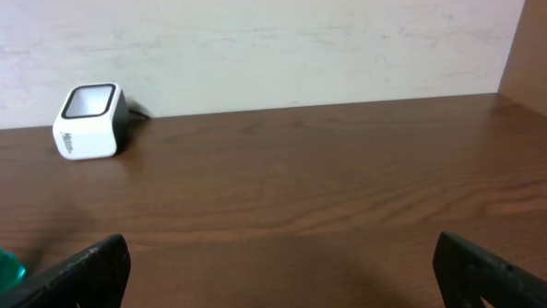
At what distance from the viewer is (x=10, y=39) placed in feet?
1.671

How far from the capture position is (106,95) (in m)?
0.488

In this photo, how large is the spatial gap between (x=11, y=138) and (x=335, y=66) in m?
0.617

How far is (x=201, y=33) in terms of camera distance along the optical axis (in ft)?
1.709

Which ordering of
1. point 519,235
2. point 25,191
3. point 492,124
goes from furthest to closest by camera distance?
point 492,124
point 25,191
point 519,235

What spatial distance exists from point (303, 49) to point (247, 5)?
123mm

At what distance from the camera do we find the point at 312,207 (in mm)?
347

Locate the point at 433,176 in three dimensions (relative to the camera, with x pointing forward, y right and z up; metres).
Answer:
(0.383, 0.207, -0.029)

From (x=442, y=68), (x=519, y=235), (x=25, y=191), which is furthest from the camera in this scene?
(x=442, y=68)

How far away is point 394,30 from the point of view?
0.536 meters

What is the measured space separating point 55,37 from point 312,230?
535 millimetres

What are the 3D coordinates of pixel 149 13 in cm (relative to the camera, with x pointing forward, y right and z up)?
(50.0, -20.6, 23.5)

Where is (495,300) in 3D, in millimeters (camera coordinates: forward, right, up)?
(73, 56, -37)

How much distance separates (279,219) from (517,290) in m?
0.276

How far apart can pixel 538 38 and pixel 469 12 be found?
0.404 ft

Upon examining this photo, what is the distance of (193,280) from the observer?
10.76 inches

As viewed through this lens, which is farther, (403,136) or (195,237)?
(403,136)

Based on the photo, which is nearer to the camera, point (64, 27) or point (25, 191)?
point (25, 191)

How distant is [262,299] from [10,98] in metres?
0.611

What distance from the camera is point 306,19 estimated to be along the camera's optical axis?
0.519 metres

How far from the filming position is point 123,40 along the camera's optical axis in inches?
20.44

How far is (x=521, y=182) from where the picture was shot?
363 millimetres
